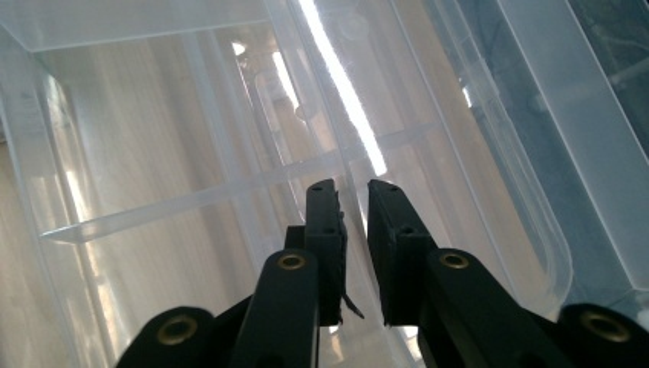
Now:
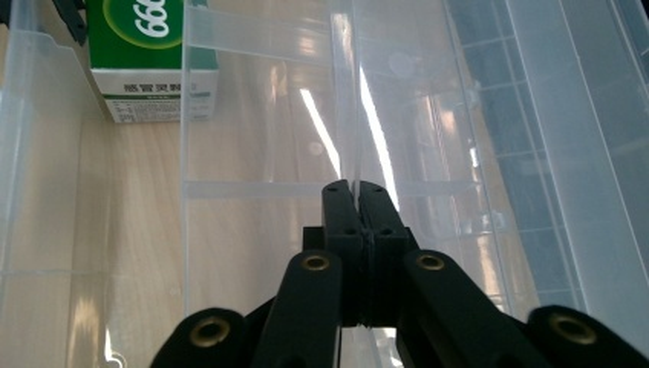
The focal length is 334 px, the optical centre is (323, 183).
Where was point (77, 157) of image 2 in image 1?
out of view
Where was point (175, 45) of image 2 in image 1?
out of view
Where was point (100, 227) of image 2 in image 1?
out of view
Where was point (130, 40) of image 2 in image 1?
out of view
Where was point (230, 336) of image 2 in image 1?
on the gripper
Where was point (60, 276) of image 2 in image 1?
out of view
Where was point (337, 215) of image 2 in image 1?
on the gripper
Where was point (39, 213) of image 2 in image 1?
out of view
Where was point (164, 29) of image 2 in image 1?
out of view
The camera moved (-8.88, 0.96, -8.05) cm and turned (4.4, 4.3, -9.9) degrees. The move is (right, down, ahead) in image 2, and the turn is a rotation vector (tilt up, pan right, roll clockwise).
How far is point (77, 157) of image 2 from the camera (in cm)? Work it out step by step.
In image 1: out of view, so can't triangulate
Depth ≈ 25.5 cm
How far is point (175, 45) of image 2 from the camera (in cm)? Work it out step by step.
In image 1: out of view, so can't triangulate
Depth ≈ 22.6 cm
